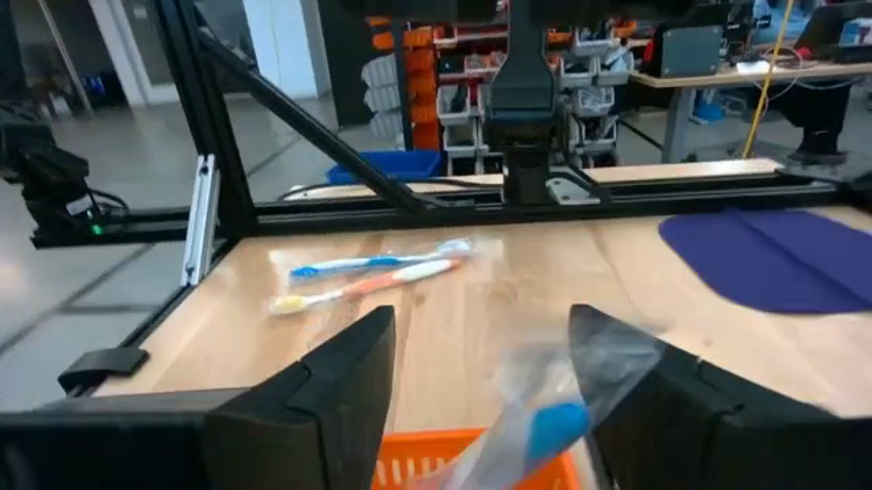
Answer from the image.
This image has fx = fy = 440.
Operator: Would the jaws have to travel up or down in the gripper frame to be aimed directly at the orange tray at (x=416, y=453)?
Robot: Down
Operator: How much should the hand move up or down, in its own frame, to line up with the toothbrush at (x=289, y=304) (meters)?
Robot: Down: 0.138 meters
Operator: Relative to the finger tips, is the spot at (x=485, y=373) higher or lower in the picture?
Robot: Lower
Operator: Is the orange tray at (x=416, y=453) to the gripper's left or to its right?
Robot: Left
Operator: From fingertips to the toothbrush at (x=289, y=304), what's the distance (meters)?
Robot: About 0.336 meters
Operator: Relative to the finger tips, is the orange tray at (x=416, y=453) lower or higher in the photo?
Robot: Lower
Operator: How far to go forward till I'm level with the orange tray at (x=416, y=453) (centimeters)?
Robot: About 5.7 centimeters
